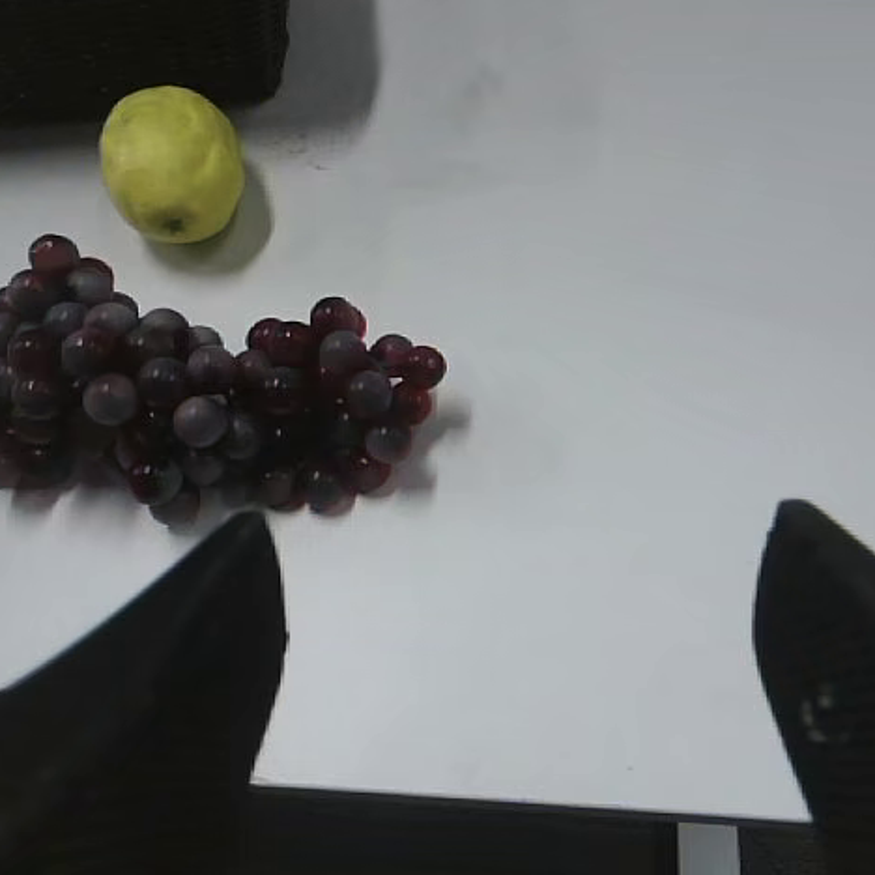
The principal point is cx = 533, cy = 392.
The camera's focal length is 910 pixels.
Question: Give me the signed offset of the lemon from the camera along each of the axes x forward, y left, z up, in cm.
Answer: (41.3, 16.0, 9.8)

Question: Give me the signed offset of the grape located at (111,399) from the camera along each of the axes x forward, y left, z up, in cm.
Answer: (34.2, 15.6, -0.3)

Question: Could you estimate the x, y, z coordinates of the basket weave relative to the camera? I'd like them in cm, and the axes are x forward, y left, z up.
Answer: (45.4, 24.9, 16.9)

